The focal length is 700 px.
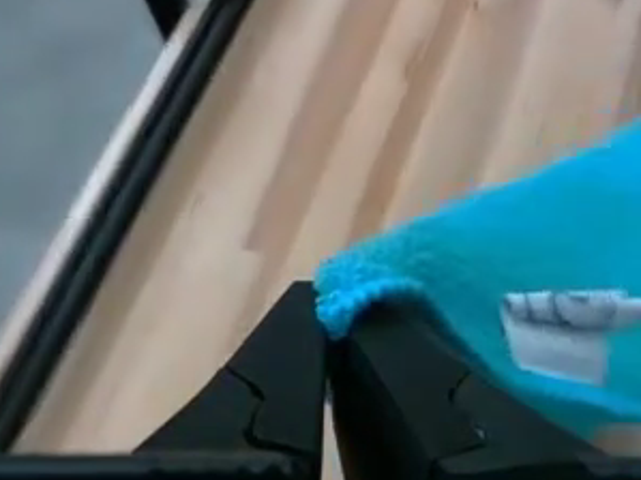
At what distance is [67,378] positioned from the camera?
15.19 inches

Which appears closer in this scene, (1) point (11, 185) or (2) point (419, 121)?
(2) point (419, 121)

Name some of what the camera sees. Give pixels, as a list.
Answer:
- white label (579, 313)

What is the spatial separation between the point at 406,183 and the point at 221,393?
34.7 centimetres

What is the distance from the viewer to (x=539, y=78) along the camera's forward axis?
421mm

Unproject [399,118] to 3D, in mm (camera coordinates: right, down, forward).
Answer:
(47, -74, 423)

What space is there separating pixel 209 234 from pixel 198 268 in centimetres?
2.2

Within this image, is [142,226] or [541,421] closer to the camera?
[541,421]

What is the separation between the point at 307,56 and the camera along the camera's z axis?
1.473 ft

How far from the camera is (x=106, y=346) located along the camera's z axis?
39.0 cm

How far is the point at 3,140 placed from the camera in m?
1.50

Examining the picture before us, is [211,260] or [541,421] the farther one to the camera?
[211,260]

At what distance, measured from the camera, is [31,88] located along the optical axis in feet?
5.09

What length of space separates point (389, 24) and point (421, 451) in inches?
16.53

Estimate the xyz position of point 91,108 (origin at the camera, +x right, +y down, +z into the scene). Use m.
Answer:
(-0.514, -0.295, 1.508)

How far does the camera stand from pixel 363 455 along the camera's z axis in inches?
3.28

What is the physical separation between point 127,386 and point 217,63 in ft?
0.70

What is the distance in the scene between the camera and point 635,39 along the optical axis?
0.42 m
